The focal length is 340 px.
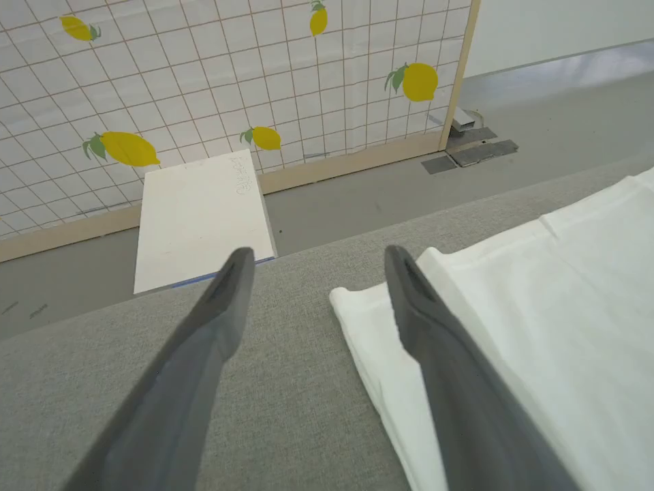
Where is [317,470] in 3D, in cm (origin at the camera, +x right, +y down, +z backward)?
(-0.5, 11.3, -16.9)

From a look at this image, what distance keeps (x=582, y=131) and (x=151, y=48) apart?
1.02m

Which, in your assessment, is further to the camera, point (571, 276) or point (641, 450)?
point (571, 276)

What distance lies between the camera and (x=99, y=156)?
60.3 centimetres

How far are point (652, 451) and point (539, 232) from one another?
0.14m

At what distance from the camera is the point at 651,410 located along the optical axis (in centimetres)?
17.3

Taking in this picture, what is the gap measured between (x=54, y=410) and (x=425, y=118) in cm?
80.0

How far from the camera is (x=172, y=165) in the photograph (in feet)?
2.18

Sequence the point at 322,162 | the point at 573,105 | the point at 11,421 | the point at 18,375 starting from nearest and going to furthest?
the point at 11,421
the point at 18,375
the point at 322,162
the point at 573,105

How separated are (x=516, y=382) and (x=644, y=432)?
61 millimetres

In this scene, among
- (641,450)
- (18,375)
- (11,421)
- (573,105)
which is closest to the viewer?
(641,450)

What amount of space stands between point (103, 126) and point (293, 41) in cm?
36.8

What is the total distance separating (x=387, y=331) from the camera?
21.0 cm

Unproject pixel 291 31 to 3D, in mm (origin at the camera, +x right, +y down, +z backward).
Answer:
(-60, -359, -540)

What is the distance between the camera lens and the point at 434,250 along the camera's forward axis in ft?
0.79

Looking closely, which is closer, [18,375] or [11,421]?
[11,421]

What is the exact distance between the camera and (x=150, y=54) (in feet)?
1.64

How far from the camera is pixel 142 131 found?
23.33 inches

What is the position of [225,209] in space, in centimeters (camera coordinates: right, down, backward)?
(-18.3, -6.6, -59.3)

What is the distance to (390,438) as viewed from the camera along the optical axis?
17.6 centimetres

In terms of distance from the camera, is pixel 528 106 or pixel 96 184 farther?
pixel 528 106

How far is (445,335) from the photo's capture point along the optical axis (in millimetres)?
82

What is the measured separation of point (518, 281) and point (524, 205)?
0.09 meters
